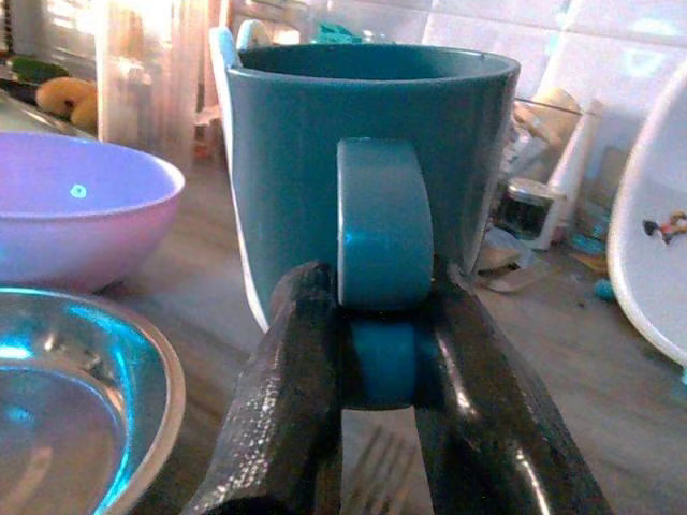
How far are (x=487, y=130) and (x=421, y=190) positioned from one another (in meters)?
0.032

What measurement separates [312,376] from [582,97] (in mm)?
605

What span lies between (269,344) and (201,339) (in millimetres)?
195

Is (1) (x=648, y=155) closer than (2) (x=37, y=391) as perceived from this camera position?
No

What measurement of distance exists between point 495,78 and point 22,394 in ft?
0.707

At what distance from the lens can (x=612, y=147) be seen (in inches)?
20.77

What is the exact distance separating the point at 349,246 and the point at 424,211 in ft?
0.046

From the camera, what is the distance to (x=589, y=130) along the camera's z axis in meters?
0.517

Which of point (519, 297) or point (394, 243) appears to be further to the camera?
point (519, 297)

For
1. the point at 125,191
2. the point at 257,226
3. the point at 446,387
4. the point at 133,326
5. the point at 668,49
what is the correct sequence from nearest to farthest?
the point at 446,387, the point at 257,226, the point at 133,326, the point at 125,191, the point at 668,49

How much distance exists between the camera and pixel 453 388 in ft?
0.201

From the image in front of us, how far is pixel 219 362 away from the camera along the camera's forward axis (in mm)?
231

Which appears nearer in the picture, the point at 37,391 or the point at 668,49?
the point at 37,391

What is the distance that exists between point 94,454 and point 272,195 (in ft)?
0.454

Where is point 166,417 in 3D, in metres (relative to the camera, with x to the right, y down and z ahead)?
(-0.065, 0.061, 0.159)

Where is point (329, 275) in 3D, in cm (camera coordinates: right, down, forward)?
(-0.3, 0.5, 8.5)

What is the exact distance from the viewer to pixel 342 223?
70 millimetres

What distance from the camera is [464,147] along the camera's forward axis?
9.0 cm

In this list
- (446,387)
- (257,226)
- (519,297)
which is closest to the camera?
(446,387)

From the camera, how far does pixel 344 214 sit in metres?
0.071

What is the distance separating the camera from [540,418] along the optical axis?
0.057 m

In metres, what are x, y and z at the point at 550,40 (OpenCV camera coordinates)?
(0.263, -0.270, 0.551)

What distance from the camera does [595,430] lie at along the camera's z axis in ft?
0.786
